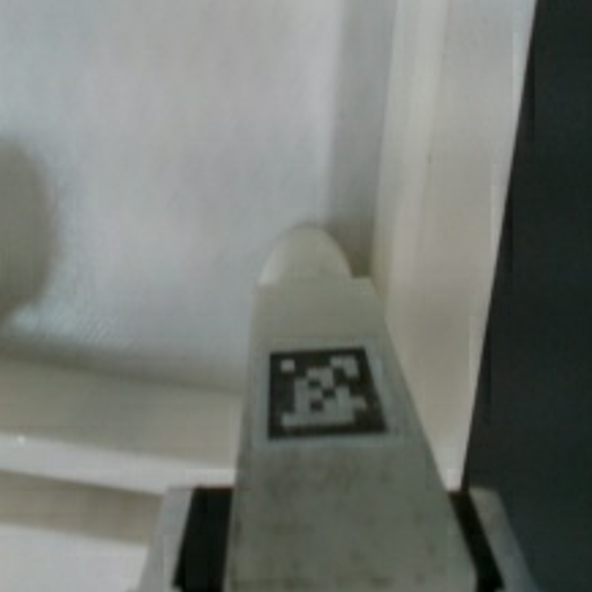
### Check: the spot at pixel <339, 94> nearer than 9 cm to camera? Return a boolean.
false

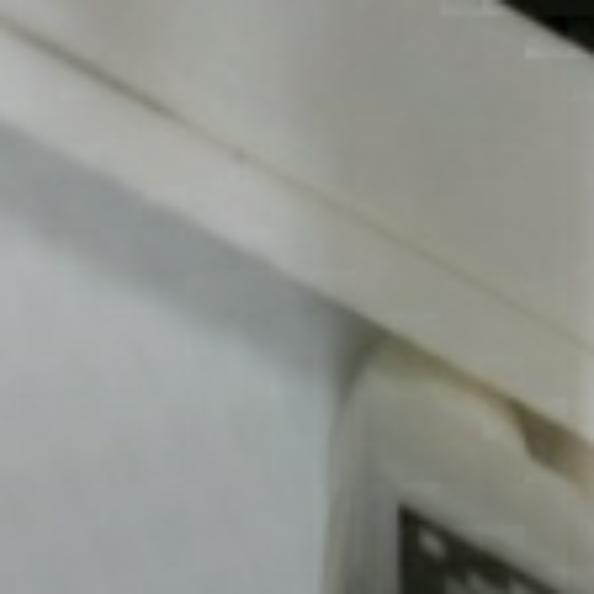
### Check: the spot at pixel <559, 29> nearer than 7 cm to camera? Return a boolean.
false

